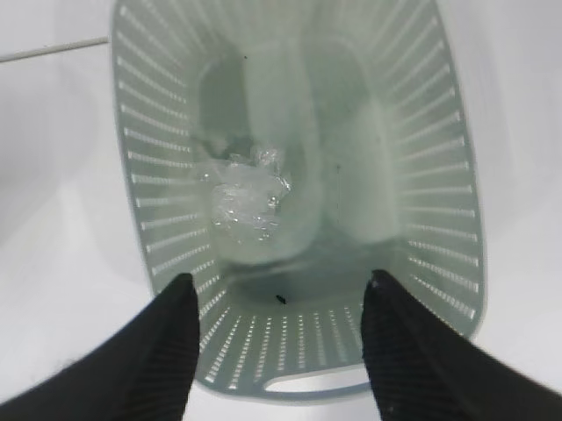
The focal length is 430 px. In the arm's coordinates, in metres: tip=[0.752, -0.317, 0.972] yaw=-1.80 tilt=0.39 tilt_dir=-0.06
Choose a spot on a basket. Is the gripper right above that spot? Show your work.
Basket: at (439, 202)
Spot straight below the gripper: (290, 222)
Error right in the image ≈ 0.081 m
Error up in the image ≈ 0.017 m
Image right, in the arm's axes = (cos(yaw), sin(yaw)) = (cos(-1.80), sin(-1.80)) = (-0.227, -0.974)
Image up, in the arm's axes = (-sin(yaw), cos(yaw)) = (0.974, -0.227)
Move = error right · image right + error up · image up = 0.081 · (-0.227, -0.974) + 0.017 · (0.974, -0.227) = (-0.002, -0.083) m
Goal = tip + move = (0.752, -0.317) + (-0.002, -0.083) = (0.750, -0.400) m
Distance to move = √((-0.002)² + (-0.083)²) = 0.083 m
Lined up (within 0.02 m)? 0.083 ≥ 0.02, so no
